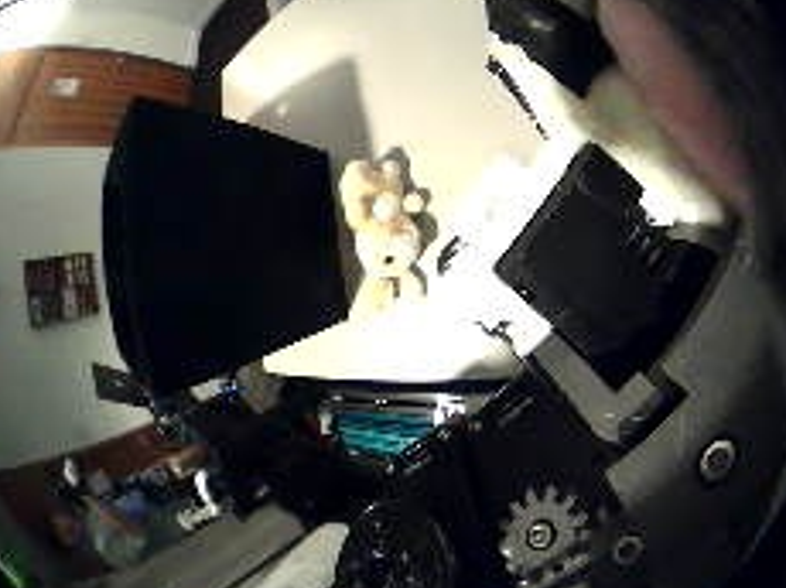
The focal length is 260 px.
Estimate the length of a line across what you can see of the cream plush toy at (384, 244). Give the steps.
Physical size ≈ 16.8 cm
Edge pixels: (378, 167), (389, 303)
Apparent size = √((389 - 378)² + (303 - 167)²) = 136 px
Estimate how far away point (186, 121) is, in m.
0.197
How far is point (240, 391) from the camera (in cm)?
144.1
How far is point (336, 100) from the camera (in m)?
0.373
